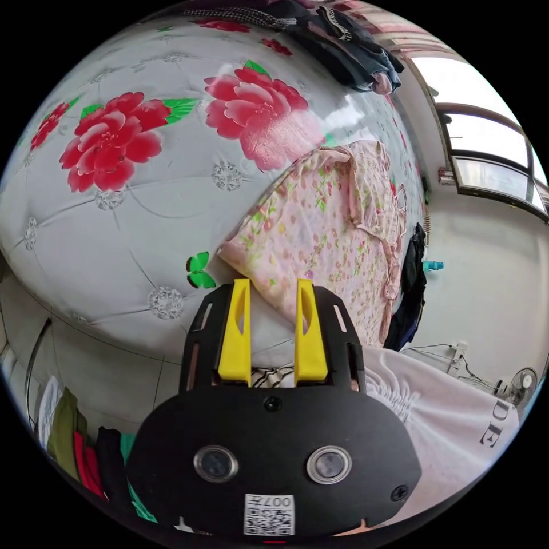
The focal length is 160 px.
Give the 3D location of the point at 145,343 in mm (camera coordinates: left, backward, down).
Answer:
(132, -123, 65)

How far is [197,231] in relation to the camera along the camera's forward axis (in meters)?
0.14

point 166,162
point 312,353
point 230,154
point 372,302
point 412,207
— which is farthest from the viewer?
point 412,207

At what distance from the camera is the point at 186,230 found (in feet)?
0.43

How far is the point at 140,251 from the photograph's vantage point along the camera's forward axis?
110 mm

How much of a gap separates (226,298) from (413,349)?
1628 mm

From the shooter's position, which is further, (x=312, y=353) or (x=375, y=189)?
(x=375, y=189)

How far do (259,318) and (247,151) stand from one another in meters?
0.20

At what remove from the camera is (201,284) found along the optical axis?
14.6cm

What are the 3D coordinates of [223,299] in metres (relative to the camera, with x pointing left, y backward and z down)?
(0.033, -0.097, 0.012)

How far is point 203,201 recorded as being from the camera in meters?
0.14

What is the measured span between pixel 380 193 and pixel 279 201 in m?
0.37

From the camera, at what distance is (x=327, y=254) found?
9.57 inches

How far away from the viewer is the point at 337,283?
27.6cm

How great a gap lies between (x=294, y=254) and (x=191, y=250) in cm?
12.1

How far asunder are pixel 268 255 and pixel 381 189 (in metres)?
0.41

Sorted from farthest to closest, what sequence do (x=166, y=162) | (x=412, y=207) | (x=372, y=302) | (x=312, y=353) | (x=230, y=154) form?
(x=412, y=207)
(x=372, y=302)
(x=230, y=154)
(x=166, y=162)
(x=312, y=353)

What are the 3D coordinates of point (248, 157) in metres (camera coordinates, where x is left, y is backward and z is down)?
(0.031, -0.148, -0.135)

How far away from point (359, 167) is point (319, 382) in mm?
342

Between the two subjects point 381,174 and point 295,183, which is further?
point 381,174

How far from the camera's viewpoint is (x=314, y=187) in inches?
7.90

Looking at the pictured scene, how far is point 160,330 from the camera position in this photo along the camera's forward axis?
13.0 cm
